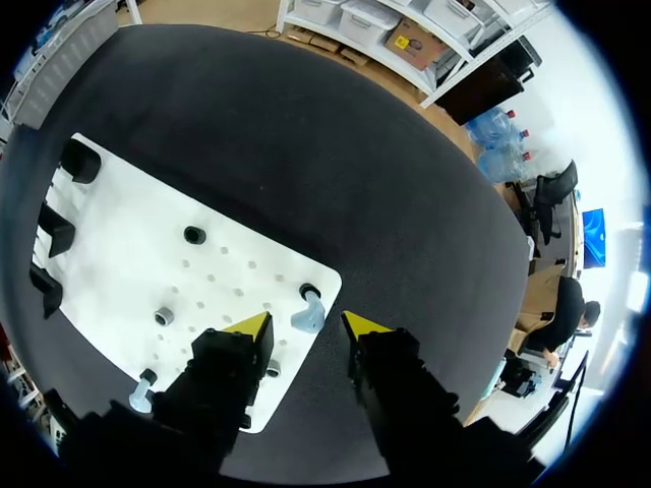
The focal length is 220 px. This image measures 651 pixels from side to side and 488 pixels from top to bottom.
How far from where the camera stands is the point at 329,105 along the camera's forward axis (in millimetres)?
156

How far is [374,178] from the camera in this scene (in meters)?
0.159

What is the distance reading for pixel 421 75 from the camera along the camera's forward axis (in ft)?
3.241

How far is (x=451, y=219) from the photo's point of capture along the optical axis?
0.176 metres

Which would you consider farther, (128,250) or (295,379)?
(295,379)

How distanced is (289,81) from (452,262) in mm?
222

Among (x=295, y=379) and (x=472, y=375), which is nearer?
(x=295, y=379)

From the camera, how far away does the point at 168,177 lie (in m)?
0.125

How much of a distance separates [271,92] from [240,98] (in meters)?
0.026

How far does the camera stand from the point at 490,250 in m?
0.193

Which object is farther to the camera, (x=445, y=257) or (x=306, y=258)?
(x=445, y=257)

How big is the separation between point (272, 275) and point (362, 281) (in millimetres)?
65

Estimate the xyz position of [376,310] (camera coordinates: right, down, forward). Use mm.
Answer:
(48, 56, 152)

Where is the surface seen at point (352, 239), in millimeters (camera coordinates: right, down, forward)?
(28, 1, 151)

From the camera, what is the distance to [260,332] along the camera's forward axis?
9.4cm

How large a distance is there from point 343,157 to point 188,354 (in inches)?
7.20

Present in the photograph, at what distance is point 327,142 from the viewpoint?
152mm

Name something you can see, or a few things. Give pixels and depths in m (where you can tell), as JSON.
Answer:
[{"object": "board", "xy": [121, 234]}, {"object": "light blue earbud", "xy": [308, 319], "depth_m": 0.103}]
